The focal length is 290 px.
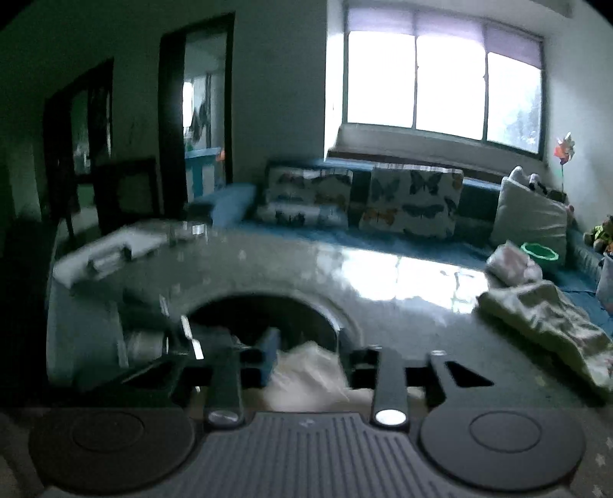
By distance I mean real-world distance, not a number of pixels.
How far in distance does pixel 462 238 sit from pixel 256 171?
5.339ft

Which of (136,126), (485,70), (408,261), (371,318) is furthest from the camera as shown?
(136,126)

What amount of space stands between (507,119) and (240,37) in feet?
8.34

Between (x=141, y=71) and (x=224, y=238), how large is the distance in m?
2.81

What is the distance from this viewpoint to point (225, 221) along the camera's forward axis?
1.61 m

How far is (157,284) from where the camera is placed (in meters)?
0.49

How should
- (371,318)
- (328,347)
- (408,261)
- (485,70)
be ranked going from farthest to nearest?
(485,70) → (408,261) → (371,318) → (328,347)

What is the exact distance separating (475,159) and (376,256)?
2.30 meters

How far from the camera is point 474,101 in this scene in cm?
204.5

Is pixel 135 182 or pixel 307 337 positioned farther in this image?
pixel 135 182

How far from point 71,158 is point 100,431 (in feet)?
17.56

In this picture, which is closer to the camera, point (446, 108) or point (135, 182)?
point (446, 108)

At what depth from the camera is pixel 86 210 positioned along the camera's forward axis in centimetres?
360.5

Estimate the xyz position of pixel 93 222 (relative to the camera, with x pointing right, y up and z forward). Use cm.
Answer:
(-299.3, 61.2, 316.1)

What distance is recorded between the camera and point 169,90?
86.97 inches

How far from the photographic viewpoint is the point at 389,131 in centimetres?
233.1

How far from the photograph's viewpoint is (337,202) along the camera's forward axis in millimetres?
1881

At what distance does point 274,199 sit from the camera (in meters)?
1.89

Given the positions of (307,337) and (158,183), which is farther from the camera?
(158,183)

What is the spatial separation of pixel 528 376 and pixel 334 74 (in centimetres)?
243.2

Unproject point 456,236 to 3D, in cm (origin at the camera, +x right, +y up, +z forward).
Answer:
(97.7, 19.3, 166.8)

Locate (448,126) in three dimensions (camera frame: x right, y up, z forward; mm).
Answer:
(1352, 1333, 2247)

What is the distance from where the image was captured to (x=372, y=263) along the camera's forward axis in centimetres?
58.6
